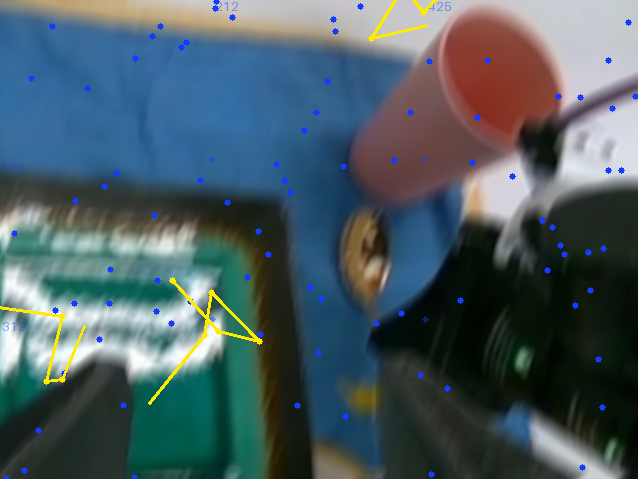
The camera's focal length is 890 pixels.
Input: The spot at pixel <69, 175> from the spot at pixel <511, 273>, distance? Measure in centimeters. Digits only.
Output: 25
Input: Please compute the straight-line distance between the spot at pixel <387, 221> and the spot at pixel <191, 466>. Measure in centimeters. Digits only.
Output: 21
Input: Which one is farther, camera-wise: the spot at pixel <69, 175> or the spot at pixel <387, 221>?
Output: spot at pixel <387, 221>
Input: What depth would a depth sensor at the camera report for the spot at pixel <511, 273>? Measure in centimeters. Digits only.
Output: 42
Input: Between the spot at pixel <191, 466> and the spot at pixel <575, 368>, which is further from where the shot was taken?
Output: spot at pixel <191, 466>
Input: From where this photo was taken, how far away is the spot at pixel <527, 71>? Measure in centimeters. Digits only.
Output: 54
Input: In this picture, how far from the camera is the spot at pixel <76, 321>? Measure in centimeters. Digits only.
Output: 47
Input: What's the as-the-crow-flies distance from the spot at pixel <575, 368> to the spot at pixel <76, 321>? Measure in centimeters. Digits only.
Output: 25
